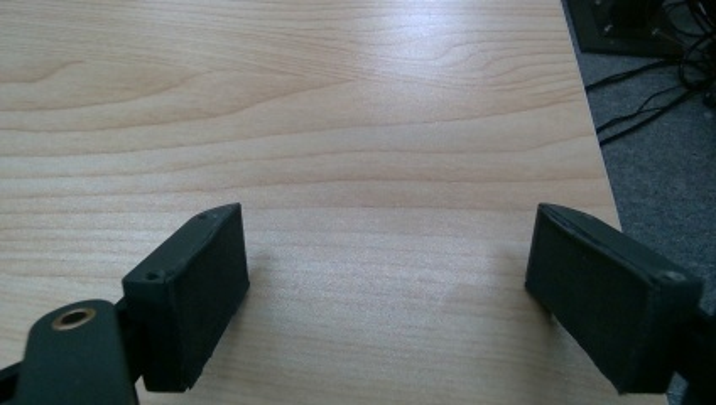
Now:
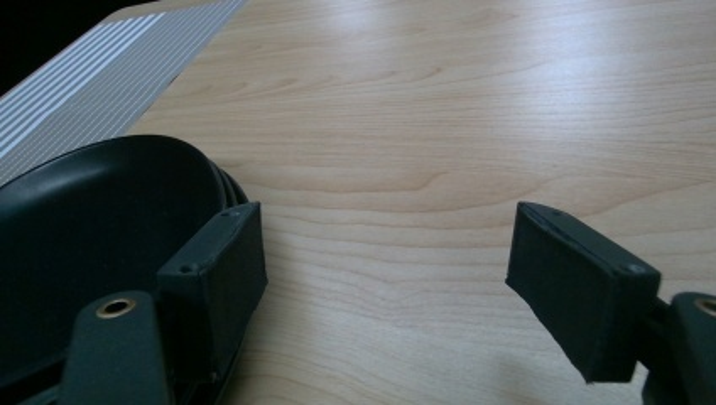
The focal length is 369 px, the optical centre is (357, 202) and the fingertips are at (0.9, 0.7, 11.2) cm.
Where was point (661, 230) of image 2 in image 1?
[285, 131]
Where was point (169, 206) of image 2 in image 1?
out of view
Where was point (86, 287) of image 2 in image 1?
out of view
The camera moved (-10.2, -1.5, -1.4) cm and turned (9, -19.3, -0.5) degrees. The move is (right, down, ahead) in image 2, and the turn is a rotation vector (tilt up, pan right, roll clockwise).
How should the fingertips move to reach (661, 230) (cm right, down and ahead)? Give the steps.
In image 1: (285, 131)
Lens distortion: small
Without the rotation = (285, 131) rotated by (-9, 19.3, 0.5) degrees = (411, 191)
Parallax in x = 411 - 661 = -250 px
Pixels from centre = 411 - 357 = 54 px
Depth = (focal length × move right - pixels from centre × move ahead) / parallax = (369 × (-10.2) - 54 × (-1.4)) / (-250) = (-3763.8 - (-75.6)) / (-250) = -3688.2 / (-250) = 14.8 cm
Right of the camera ≈ 12.4 cm
Down from the camera ≈ 1.1 cm
From the fingertips = (right, down, depth) - fingertips = (12.4, 1.1, 14.8) - (0.9, 0.7, 11.2) = (11.5, 0.4, 3.6) cm
Would closing now pinch that exact spot? no
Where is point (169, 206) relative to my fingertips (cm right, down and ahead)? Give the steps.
In image 1: out of view, so can't triangulate
Depth ≈ 20.9 cm
Right of the camera = (x - centre x) × depth / focal length = (169 - 357) × 20.9 / 369 = -10.6 cm
Down from the camera = (y - centre y) × depth / focal length = (206 - 202) × 20.9 / 369 = 0.2 cm
From the fingertips = (right, down, depth) - fingertips = (-10.6, 0.2, 20.9) - (0.9, 0.7, 11.2) = (-11.5, -0.5, 9.7) cm
Would closing now pinch that exact spot? no
